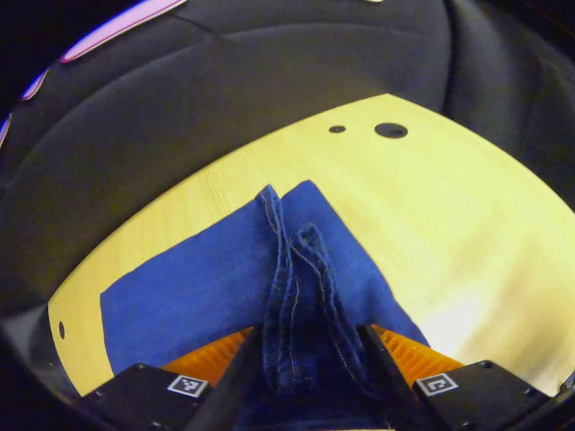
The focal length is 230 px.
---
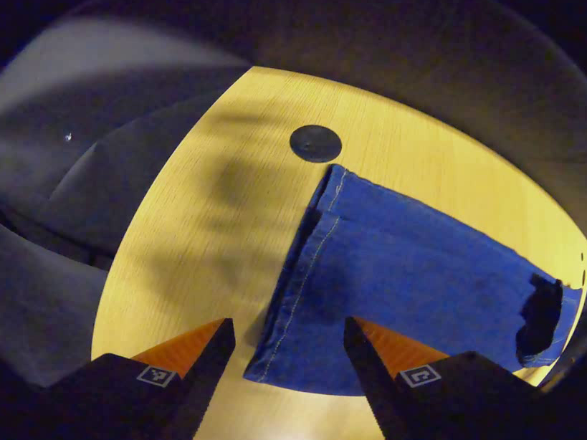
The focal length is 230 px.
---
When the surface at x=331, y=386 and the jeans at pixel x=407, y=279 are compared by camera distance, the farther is the jeans at pixel x=407, y=279.
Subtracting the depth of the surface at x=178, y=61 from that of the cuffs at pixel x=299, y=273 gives -4.4 cm.
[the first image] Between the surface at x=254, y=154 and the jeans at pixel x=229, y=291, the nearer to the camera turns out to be the jeans at pixel x=229, y=291.
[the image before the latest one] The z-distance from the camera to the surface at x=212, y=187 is 29.0 cm.
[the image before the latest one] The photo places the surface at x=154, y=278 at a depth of 21.7 cm.
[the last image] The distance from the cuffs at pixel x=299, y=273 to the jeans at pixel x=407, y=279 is 9.6 cm.
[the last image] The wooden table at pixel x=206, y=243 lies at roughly 18.4 cm from the camera.
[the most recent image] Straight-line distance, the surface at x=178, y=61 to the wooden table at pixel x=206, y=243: 29.5 cm.
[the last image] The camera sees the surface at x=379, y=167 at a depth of 22.4 cm.
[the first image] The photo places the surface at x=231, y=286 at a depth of 19.4 cm.
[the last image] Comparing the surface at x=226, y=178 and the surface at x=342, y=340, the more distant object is the surface at x=226, y=178.
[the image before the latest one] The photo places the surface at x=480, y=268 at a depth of 14.7 cm.
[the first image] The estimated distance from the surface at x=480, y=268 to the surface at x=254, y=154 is 31.9 cm.
